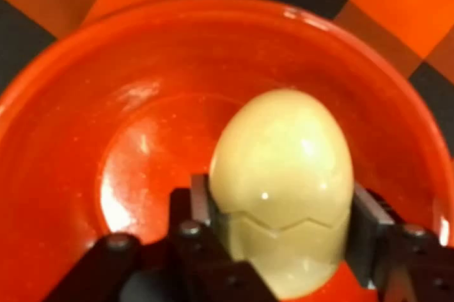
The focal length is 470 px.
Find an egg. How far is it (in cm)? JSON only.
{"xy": [280, 182], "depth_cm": 13.9}
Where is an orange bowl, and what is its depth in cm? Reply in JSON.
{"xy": [118, 106], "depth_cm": 19.4}
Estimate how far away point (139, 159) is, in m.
0.21
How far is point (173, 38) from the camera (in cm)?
15.2
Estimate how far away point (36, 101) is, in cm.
15.5
